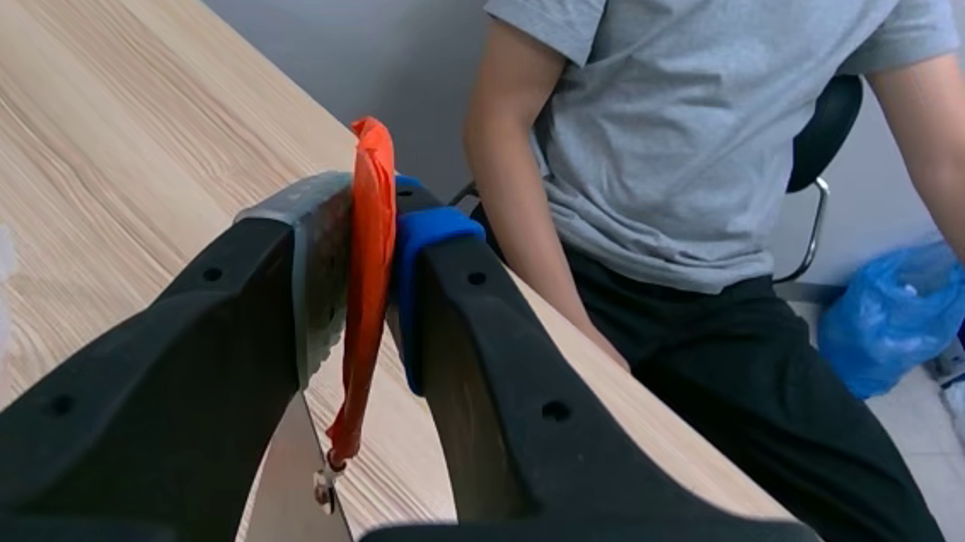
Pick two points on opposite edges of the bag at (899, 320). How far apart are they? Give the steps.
Real size ≈ 24.7 cm
Edges: (863, 270), (927, 358)
Size in the image = √((927 - 863)² + (358 - 270)²) = 109 px
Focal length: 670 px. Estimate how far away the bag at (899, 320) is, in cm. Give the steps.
Depth = focal length · real size / size in the image = 670 · 24.7 / 109 = 151.8 cm
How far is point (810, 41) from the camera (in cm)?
72.5
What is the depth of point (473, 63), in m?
1.03
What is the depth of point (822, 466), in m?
0.67
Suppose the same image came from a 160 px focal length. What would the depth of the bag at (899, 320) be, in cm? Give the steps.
Depth = focal length · real size / size in the image = 160 · 24.7 / 109 = 36.3 cm
